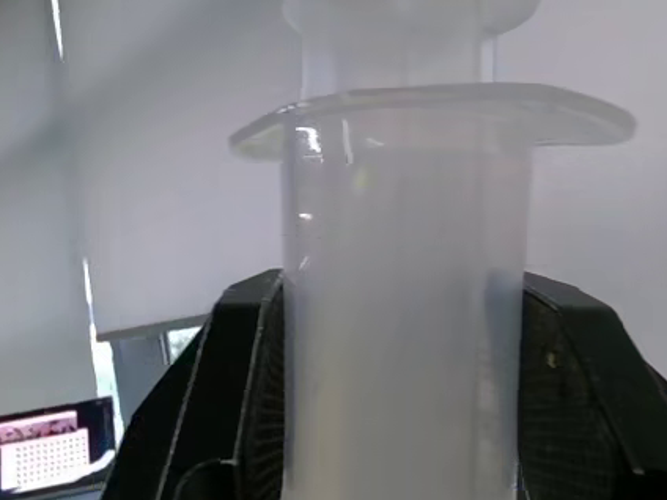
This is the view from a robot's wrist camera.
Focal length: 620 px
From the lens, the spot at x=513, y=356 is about 0.086 m away.
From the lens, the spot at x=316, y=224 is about 0.087 m away.
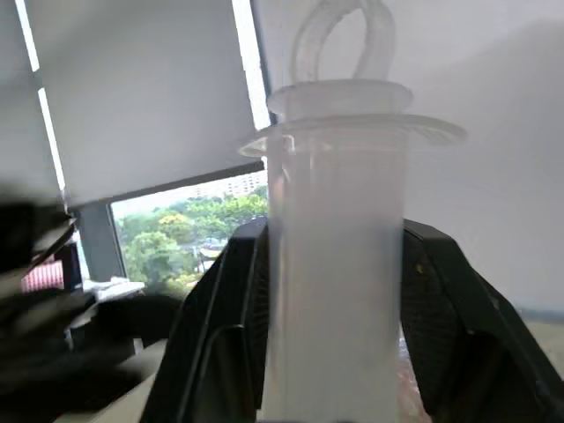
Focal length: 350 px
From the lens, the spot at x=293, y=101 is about 0.086 m away.
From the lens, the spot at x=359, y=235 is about 0.081 m away.
